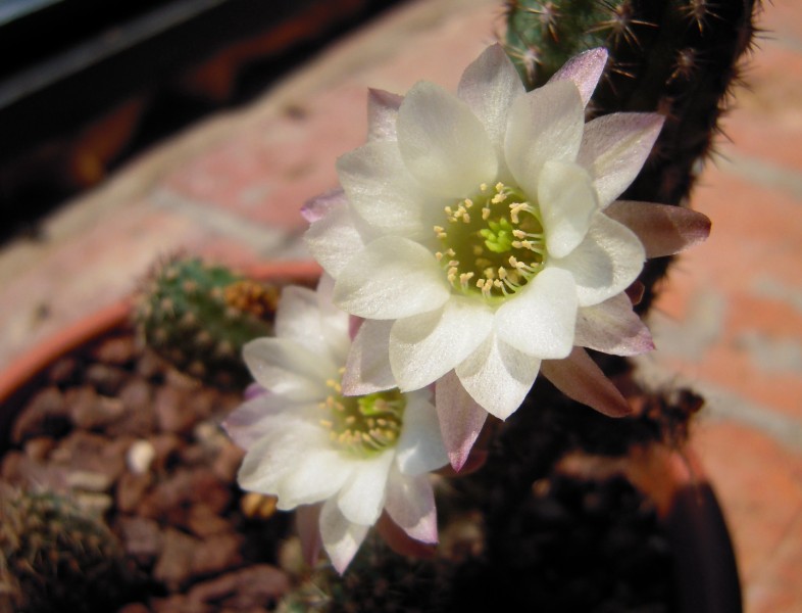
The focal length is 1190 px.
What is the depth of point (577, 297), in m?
0.11
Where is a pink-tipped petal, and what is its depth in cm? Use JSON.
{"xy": [661, 226], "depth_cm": 11.6}
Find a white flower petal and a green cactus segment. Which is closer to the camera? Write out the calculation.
White flower petal: at (392, 281), depth ≈ 12.0 cm
Green cactus segment: at (203, 318), depth ≈ 16.8 cm
Compare the depths: 12.0 < 16.8
Closer: white flower petal
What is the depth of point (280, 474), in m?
0.14
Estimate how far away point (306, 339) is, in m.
0.14
